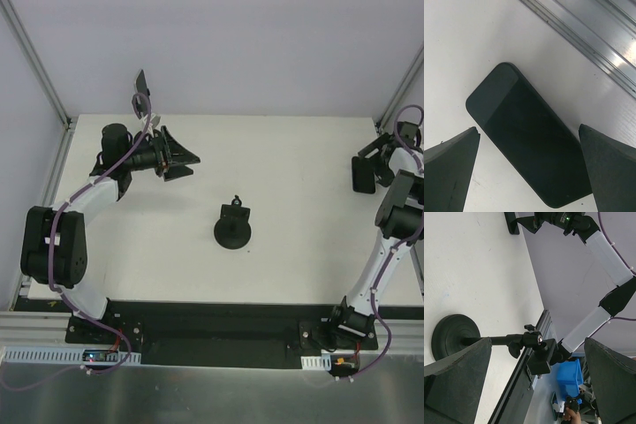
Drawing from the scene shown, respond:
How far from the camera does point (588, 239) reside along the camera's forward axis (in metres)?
0.524

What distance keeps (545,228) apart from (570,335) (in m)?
0.459

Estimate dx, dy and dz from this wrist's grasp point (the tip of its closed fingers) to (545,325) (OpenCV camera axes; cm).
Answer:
(7.3, 1.9, 71.9)

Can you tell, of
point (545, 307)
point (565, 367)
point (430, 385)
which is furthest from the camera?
point (565, 367)

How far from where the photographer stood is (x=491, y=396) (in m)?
0.438

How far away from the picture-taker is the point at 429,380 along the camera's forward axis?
68 millimetres

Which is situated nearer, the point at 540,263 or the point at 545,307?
the point at 540,263

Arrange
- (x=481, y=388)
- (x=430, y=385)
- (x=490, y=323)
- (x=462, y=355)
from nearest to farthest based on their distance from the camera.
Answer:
1. (x=430, y=385)
2. (x=462, y=355)
3. (x=481, y=388)
4. (x=490, y=323)

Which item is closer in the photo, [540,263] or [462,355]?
[462,355]

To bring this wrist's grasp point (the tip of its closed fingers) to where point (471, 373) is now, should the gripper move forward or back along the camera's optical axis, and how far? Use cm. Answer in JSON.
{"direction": "back", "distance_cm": 4.2}

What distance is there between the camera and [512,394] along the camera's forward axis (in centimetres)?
52.0

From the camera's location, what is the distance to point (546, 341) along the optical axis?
0.313 m

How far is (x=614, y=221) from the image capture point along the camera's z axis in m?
0.634

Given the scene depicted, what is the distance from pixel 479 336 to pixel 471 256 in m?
0.190

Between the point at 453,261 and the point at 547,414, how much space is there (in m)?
0.738

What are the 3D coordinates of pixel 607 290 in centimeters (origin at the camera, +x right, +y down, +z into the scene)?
(35.3, -12.4, 77.1)

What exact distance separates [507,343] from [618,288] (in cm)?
39.5

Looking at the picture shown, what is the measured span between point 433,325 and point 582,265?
0.644 meters

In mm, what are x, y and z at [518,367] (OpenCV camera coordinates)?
(-37, 165, 581)

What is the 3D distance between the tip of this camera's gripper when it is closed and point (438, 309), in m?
0.248

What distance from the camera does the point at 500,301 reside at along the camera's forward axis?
1.689 feet

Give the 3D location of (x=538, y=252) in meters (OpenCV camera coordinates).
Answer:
(0.039, -0.297, 0.783)

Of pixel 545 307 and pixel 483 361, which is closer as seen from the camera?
pixel 483 361

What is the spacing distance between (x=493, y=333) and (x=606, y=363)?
39.9cm

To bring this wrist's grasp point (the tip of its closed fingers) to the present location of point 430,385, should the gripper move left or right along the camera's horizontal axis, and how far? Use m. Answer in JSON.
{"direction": "left", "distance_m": 0.045}

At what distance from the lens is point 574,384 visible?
914 millimetres

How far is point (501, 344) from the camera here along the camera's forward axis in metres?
0.292
